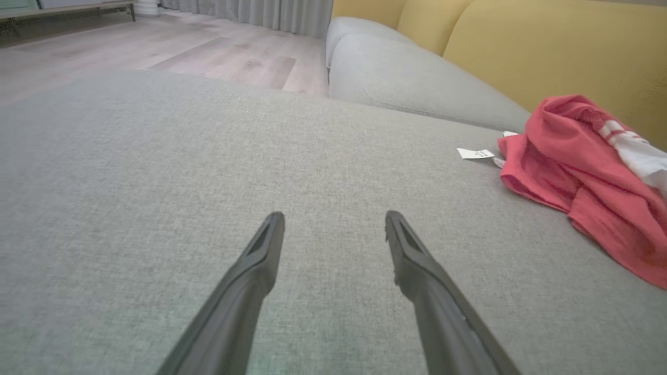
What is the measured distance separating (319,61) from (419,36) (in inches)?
32.82

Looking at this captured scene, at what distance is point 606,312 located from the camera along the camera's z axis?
0.16 m

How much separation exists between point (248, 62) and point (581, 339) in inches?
80.47

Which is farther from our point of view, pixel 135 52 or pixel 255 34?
pixel 255 34

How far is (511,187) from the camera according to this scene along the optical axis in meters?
0.24

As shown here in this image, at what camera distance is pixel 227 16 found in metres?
2.98

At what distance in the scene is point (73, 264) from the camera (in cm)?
12.5

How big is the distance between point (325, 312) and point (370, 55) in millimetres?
897

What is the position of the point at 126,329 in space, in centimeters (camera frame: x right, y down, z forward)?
(-9.4, 5.9, 11.1)

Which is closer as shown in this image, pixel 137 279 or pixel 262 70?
pixel 137 279

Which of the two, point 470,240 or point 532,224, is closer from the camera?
point 470,240

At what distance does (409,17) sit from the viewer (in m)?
2.03

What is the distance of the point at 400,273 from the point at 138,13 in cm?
338.3

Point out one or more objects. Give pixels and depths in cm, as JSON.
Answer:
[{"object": "garment", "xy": [588, 177], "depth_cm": 22.0}]

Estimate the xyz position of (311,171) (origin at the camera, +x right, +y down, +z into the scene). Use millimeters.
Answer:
(-18, -22, 212)

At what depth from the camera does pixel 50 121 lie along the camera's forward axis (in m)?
0.21

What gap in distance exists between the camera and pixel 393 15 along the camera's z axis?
2.27 m

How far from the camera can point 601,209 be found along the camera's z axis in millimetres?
212
